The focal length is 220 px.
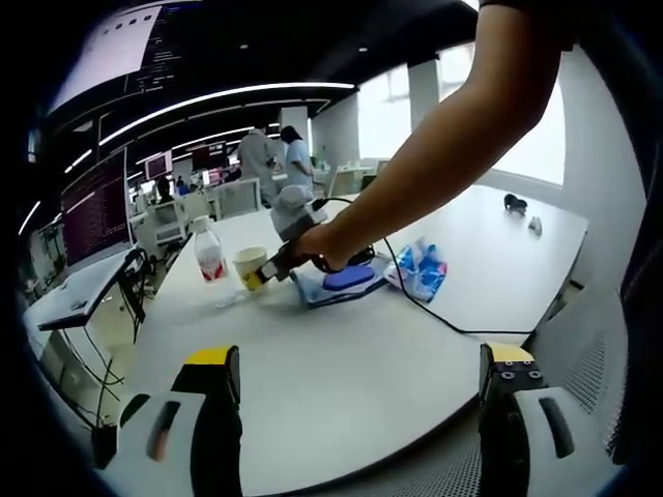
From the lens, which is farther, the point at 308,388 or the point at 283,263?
the point at 283,263

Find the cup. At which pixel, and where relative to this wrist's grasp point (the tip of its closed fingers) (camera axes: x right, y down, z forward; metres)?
(250, 268), offset (-0.188, -0.027, 0.252)

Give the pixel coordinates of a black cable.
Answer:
[436, 316]

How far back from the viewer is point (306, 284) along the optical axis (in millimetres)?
424

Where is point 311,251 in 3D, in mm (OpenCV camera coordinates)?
(-61, -7, 318)

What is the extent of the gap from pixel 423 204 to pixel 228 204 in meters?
1.947

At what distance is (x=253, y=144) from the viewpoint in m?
2.314

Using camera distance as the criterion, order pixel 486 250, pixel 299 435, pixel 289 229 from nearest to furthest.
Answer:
pixel 299 435 < pixel 289 229 < pixel 486 250

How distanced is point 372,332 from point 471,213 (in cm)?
79.8

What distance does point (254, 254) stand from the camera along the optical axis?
0.417 metres

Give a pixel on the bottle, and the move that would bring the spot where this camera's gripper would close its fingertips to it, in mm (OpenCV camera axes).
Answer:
(210, 254), offset (-248, -53, 206)

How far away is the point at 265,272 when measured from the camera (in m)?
0.335

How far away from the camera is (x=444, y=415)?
0.178 meters

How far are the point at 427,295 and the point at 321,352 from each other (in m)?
0.205

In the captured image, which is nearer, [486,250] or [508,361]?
[508,361]

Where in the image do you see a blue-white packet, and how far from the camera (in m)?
(424, 269), 0.419 m

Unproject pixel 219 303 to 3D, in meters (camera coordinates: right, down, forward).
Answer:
(-0.271, 0.097, 0.379)

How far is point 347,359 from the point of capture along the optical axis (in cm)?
26.9

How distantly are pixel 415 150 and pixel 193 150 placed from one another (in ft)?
12.125

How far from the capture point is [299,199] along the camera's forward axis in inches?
12.16

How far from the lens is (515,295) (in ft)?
1.146
